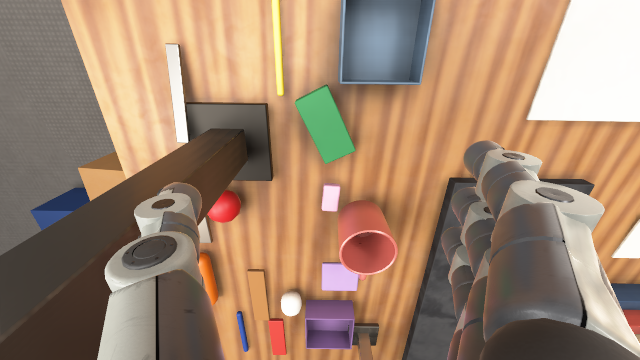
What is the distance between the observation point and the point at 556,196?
7.8 centimetres

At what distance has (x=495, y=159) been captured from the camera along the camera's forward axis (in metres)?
0.113

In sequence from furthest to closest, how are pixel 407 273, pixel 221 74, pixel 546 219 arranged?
1. pixel 407 273
2. pixel 221 74
3. pixel 546 219

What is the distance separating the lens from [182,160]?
24.5cm

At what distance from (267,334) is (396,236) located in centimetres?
39.9

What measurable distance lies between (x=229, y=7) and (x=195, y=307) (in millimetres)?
354

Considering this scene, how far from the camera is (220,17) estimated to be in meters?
0.314

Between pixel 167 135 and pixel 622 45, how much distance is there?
0.637 m

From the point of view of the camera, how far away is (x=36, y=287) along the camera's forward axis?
108 millimetres

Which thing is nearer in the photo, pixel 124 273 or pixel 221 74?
pixel 124 273

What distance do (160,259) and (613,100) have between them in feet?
1.818

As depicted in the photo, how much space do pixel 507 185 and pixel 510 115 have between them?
1.164 ft

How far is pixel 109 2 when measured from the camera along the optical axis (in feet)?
1.012

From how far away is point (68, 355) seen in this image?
112 mm

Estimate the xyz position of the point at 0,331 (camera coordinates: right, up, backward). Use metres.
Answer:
(-0.117, -0.055, -0.090)

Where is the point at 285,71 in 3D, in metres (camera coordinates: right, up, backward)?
(-0.048, 0.150, -0.341)

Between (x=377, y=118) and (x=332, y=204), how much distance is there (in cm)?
15.6

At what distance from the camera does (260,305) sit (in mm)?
536

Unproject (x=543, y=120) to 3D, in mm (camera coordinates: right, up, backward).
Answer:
(332, 88, -367)

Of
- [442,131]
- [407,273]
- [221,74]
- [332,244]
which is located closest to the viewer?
[221,74]

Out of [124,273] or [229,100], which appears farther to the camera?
[229,100]

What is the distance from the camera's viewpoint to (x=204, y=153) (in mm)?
264

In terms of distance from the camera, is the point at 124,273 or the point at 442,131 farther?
the point at 442,131
